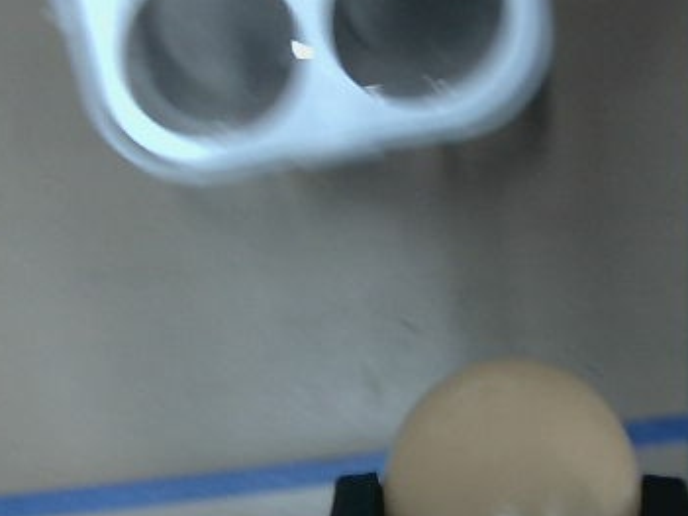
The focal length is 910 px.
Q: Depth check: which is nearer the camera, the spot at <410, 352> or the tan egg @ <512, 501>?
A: the tan egg @ <512, 501>
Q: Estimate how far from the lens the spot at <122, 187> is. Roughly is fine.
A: 25 centimetres
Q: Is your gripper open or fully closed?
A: My gripper is open, with its two black fingers apart on either side of a rounded tan object.
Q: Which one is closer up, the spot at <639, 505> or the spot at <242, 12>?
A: the spot at <639, 505>
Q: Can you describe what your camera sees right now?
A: I see a rounded tan object like an egg between my black gripper fingers, above a greyish surface with a blue strip, and a white holder with round openings at the top of the view.
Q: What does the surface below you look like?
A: It is a plain greyish-brown surface with a strip of blue running across it.
